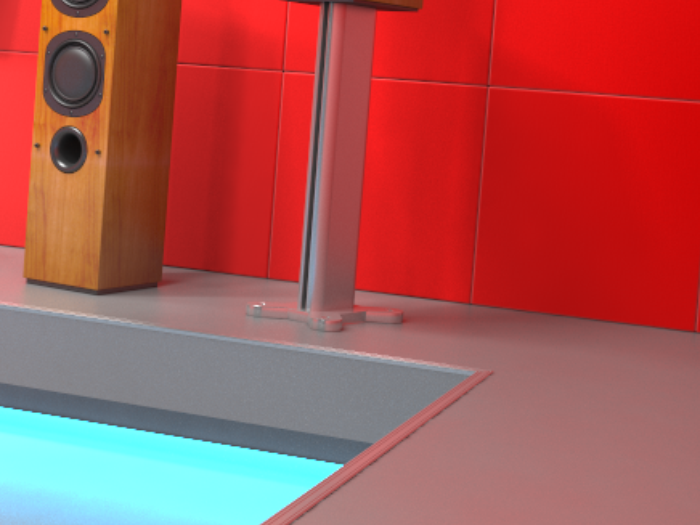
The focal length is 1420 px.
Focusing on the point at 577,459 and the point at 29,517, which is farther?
the point at 29,517

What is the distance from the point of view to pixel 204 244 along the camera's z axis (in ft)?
11.4

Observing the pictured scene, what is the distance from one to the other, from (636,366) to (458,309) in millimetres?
617

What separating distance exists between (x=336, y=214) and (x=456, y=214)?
0.49 metres

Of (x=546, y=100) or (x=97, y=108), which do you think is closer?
(x=97, y=108)

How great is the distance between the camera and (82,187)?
2966 mm

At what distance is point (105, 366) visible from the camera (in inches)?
106

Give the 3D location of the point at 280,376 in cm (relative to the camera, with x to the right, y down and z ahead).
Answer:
(-13, 20, 259)

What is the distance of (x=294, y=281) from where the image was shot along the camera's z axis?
3.41m

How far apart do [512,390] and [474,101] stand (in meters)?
1.06

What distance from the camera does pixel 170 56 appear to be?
10.1 feet

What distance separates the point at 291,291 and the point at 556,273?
599 millimetres

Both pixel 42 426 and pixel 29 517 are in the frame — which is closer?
pixel 29 517

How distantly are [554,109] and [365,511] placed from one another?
1.74 metres

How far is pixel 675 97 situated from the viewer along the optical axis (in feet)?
10.2

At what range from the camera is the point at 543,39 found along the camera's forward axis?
3172 mm

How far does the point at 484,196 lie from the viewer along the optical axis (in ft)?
10.7

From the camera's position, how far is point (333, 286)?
288cm

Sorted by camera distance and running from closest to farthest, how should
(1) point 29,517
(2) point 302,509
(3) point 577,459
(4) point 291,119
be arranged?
(2) point 302,509 → (3) point 577,459 → (1) point 29,517 → (4) point 291,119

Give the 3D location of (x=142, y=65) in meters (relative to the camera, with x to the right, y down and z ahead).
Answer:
(-0.44, -0.42, 3.00)

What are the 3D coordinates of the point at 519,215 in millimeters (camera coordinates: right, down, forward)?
(382, -106, 3226)

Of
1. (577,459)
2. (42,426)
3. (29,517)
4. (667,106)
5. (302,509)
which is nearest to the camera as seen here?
(302,509)

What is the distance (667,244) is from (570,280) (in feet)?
0.74
